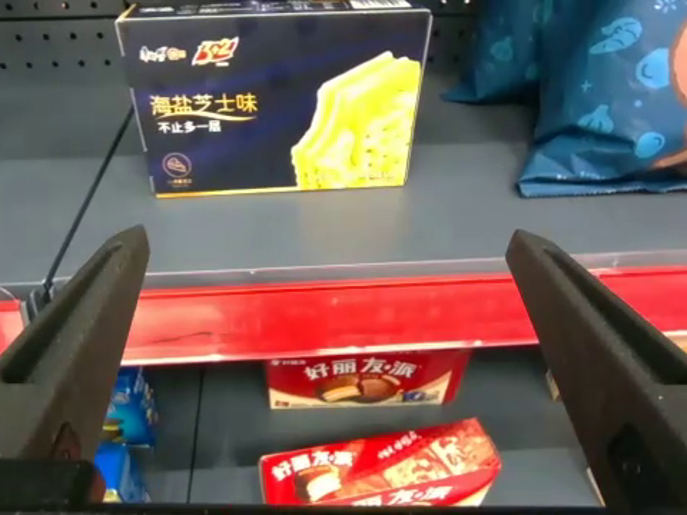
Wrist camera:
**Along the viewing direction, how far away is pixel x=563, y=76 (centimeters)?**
Depth: 32.5 cm.

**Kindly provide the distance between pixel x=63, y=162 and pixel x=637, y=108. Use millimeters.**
Around 385 mm.

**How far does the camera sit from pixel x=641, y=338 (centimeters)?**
That's 9.2 cm.

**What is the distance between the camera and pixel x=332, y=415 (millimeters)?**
The camera is 637 mm from pixel x=332, y=415.

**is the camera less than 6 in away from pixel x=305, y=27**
no

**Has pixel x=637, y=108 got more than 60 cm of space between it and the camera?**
no

